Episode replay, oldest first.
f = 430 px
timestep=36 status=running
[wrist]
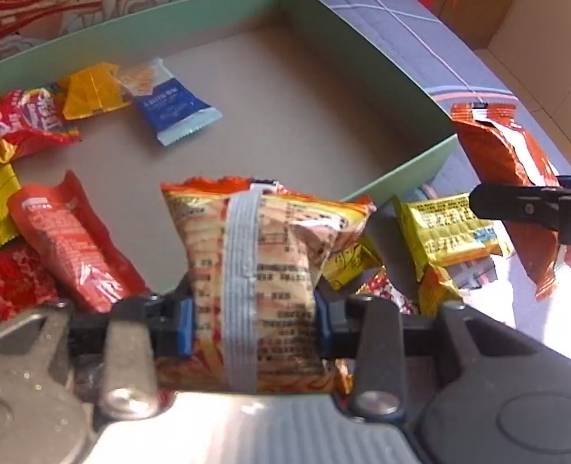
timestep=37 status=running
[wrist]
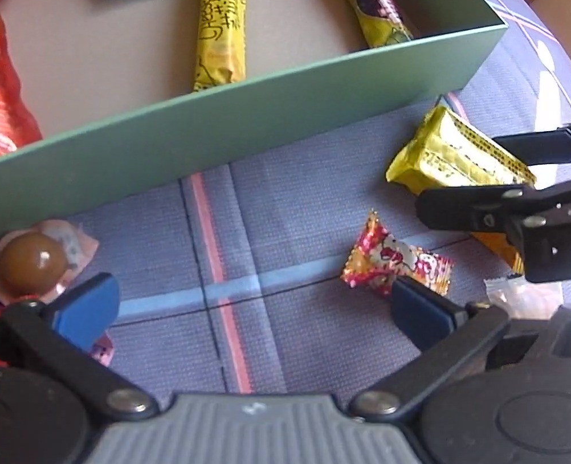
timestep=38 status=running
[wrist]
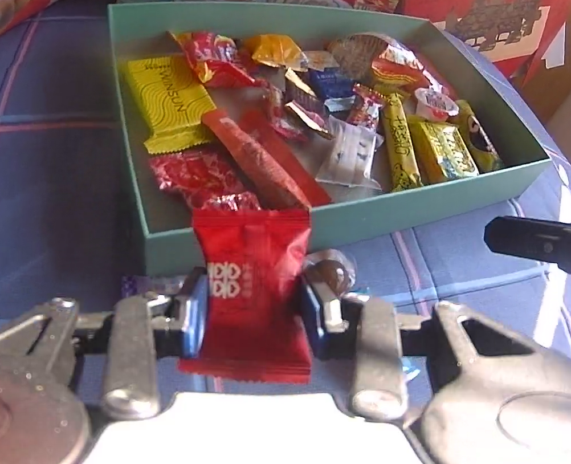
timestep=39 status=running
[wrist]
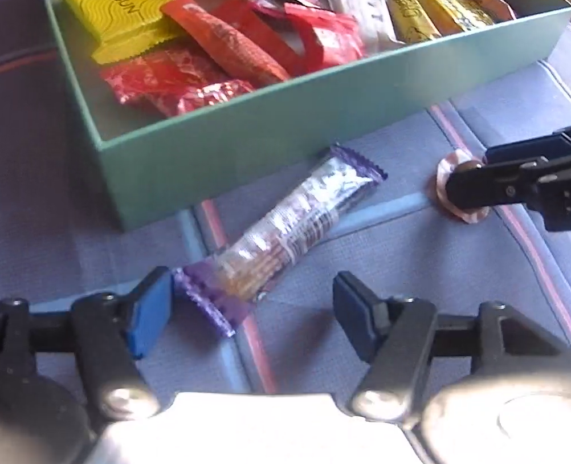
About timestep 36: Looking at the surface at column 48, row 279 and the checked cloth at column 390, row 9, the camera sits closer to the surface at column 48, row 279.
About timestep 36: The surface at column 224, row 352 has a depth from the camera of 11 centimetres.
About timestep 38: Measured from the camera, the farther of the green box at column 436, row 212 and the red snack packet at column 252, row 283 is the green box.
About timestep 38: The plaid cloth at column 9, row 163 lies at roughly 26 centimetres from the camera.
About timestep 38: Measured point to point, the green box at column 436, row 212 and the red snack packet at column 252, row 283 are 23 centimetres apart.
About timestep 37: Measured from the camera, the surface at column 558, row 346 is 8 centimetres away.
